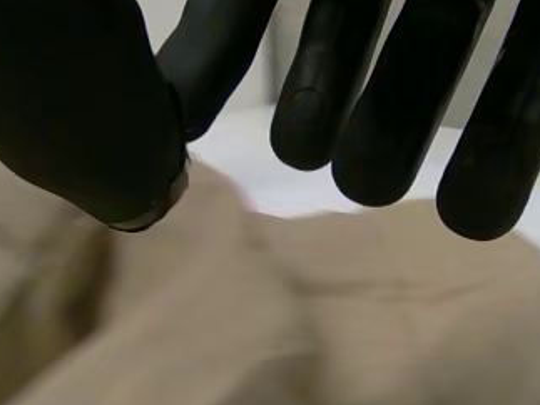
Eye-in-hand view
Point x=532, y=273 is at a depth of 31.1 cm.
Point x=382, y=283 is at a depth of 31.0 cm.
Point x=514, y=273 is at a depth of 31.2 cm.
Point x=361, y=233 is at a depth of 36.8 cm.
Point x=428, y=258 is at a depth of 33.4 cm.
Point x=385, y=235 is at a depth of 36.4 cm.
